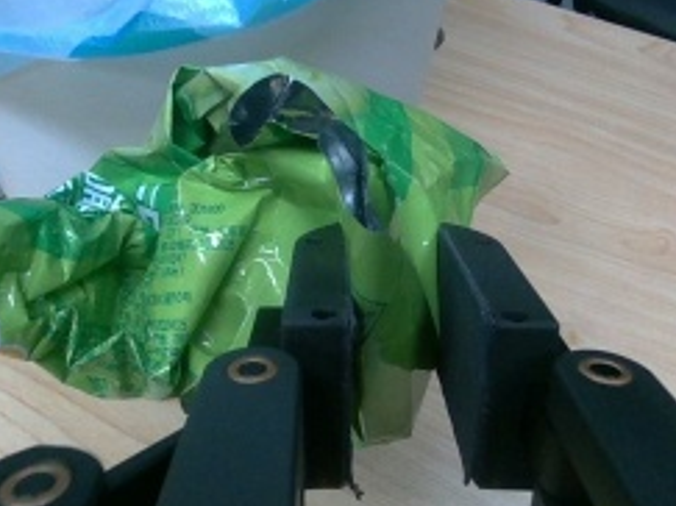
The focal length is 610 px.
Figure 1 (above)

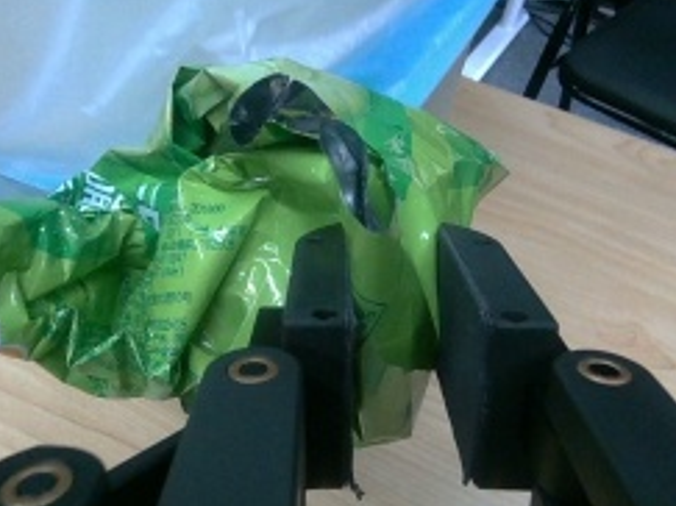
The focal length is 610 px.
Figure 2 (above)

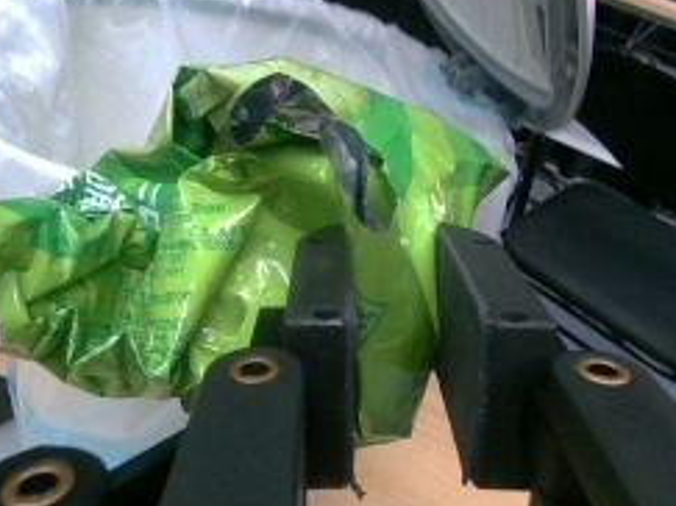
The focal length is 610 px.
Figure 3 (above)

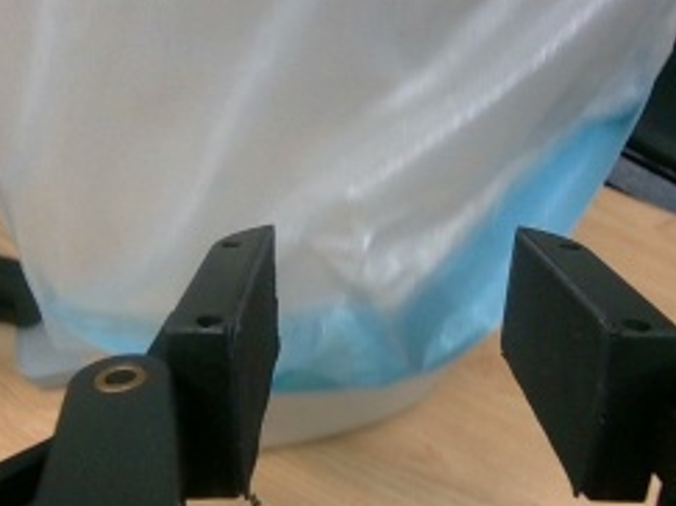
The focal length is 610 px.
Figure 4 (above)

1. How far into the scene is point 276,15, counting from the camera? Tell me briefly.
11.2 centimetres from the camera.
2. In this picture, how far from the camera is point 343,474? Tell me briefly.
Roughly 26.5 centimetres from the viewpoint.
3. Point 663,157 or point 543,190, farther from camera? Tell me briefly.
Point 663,157 is farther.
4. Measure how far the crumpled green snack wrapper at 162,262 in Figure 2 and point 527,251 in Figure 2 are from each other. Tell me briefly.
Roughly 26.6 centimetres.
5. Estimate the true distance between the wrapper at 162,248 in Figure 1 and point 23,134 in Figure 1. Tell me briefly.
Looks like 11.6 centimetres.
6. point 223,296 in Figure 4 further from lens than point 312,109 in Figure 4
no
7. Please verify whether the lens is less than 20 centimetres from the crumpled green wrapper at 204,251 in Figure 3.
yes
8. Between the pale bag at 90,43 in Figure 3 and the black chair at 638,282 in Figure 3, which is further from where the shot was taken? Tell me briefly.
The black chair, I'd say.
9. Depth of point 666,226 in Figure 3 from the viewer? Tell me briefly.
Close to 109.3 centimetres.
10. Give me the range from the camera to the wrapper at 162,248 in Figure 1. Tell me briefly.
It's about 10.4 centimetres away.
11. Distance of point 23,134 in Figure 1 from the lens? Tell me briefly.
19.0 centimetres.
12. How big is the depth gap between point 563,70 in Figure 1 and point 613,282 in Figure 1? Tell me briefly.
Just about 9.6 centimetres.
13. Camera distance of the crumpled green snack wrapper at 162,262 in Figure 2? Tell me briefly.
Approximately 10.2 centimetres.
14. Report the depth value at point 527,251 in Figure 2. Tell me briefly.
33.2 centimetres.
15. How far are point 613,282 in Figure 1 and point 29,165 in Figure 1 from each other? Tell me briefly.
Just about 22.8 centimetres.
